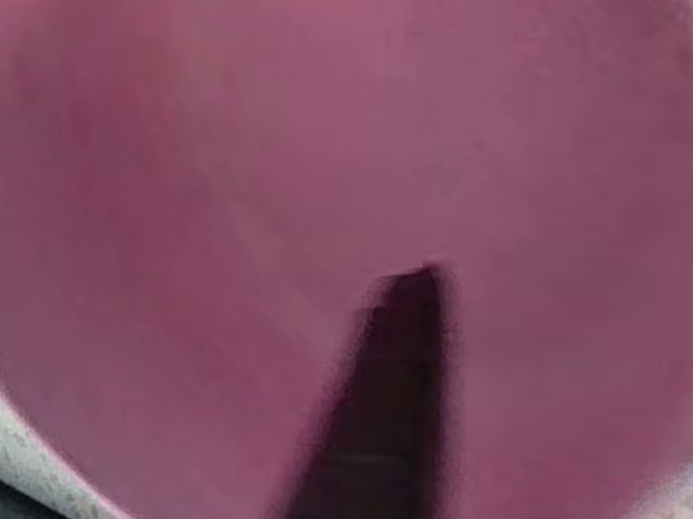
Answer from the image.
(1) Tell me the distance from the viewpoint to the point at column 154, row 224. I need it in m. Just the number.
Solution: 0.185
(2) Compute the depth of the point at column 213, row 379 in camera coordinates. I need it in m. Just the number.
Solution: 0.184
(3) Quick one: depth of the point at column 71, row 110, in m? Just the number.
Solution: 0.178
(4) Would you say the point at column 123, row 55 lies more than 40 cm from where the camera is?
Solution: no
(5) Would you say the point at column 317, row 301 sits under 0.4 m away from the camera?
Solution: yes
